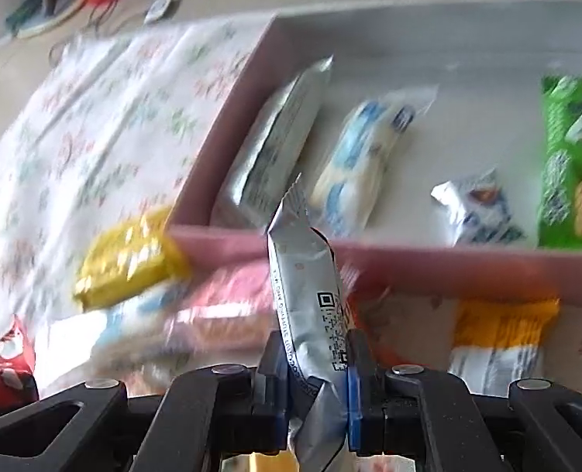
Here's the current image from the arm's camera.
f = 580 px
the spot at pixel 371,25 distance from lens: 355 mm.
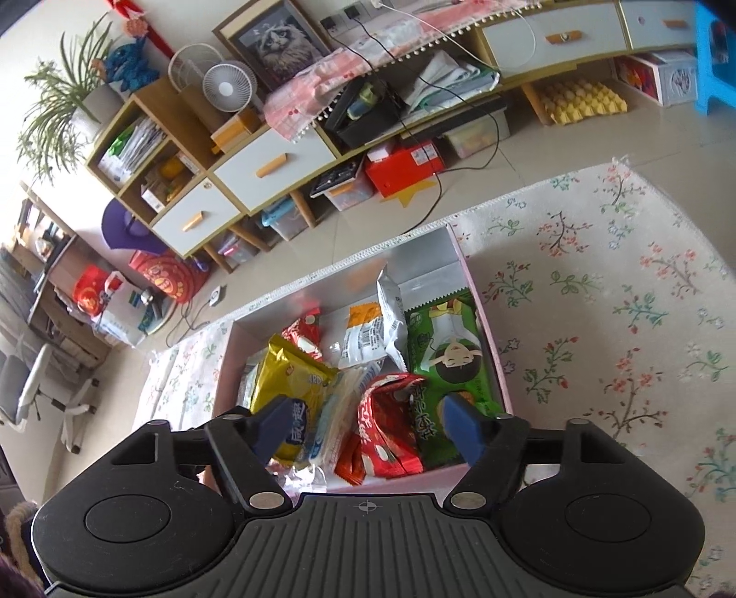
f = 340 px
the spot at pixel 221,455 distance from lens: 70 mm.
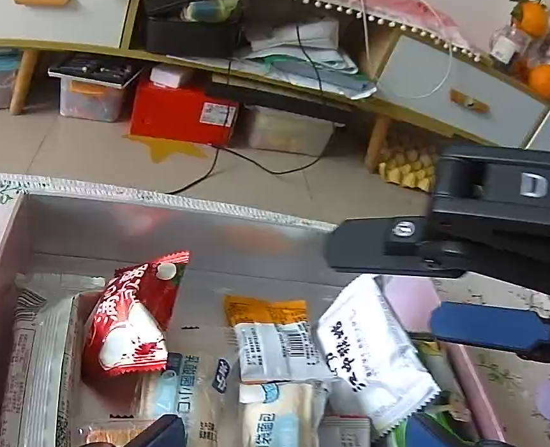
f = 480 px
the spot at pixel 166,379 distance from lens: 156 mm.
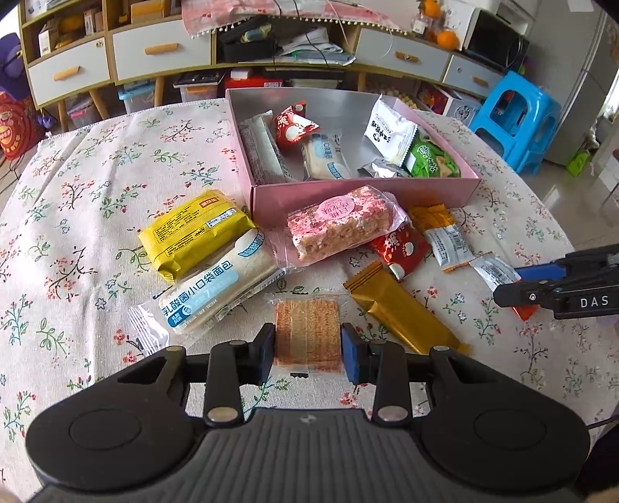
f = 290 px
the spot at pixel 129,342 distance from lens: 127 mm.
